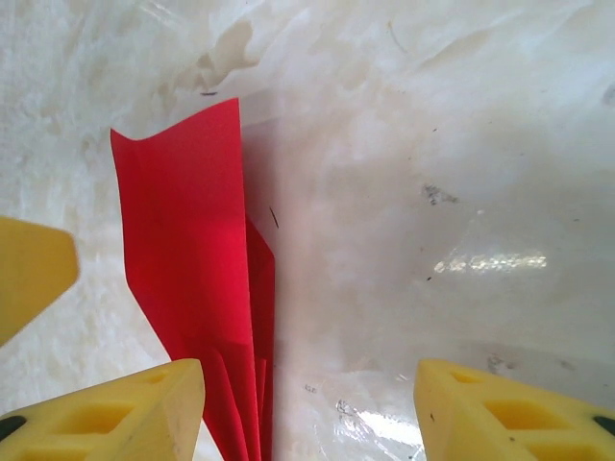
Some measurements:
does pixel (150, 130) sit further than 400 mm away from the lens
No
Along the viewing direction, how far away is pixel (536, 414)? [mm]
Roughly 68 mm
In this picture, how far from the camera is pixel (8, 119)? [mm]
Roughly 366 mm
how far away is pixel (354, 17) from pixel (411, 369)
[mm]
Roughly 129 mm
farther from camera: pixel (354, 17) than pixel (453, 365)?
Yes
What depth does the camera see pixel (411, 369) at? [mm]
Roughly 121 mm
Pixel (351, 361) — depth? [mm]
Roughly 134 mm
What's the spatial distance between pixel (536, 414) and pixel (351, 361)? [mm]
Roughly 71 mm
